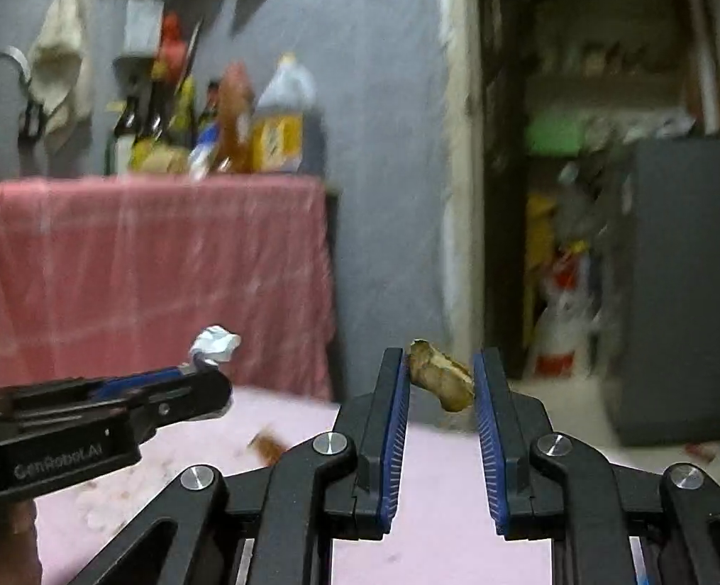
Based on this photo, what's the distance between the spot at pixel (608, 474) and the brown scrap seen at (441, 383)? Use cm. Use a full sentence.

The spot at pixel (608, 474) and the brown scrap seen at (441, 383) are 6.0 cm apart.

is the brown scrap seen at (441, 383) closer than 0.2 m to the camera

yes

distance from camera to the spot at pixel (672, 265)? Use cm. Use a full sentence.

The z-distance from the camera to the spot at pixel (672, 265) is 85.1 cm.

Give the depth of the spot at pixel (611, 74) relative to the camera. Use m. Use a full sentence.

The spot at pixel (611, 74) appears at a camera distance of 1.520 m.

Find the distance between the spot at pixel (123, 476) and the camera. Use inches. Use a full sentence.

Along the camera's viewing axis, the spot at pixel (123, 476) is 11.8 in out.

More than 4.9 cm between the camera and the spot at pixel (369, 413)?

yes

